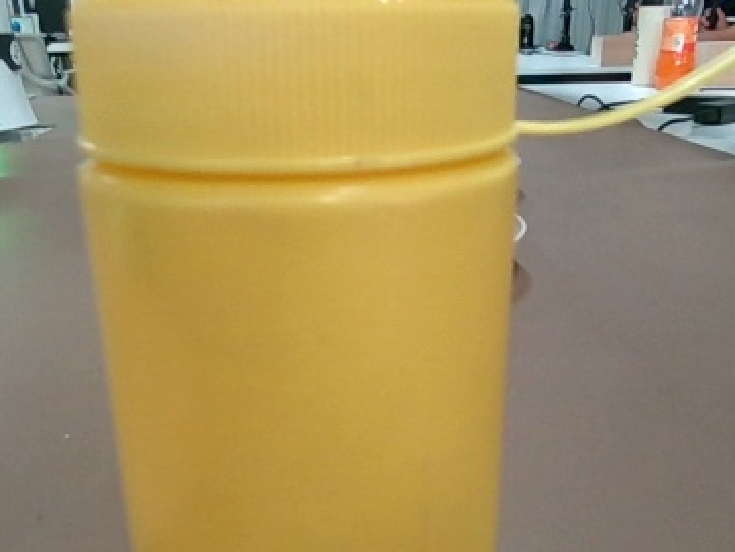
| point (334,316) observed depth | 94 mm |
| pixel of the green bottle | green bottle not found |
